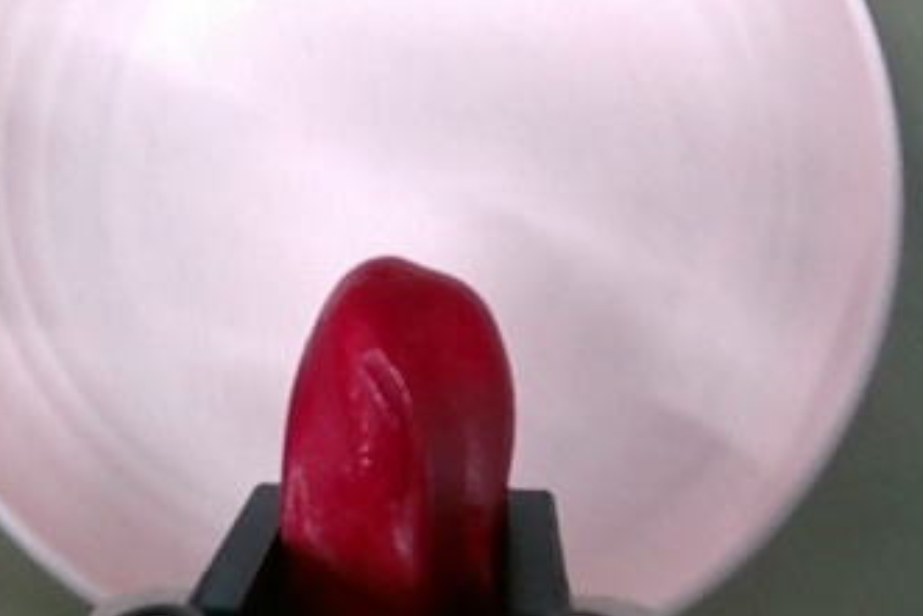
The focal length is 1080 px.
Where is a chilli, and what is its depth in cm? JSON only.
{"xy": [388, 466], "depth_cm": 13.7}
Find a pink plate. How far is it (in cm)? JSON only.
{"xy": [121, 57], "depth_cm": 22.4}
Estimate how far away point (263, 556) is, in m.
0.139
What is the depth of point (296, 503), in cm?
14.3
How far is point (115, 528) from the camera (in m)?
0.231
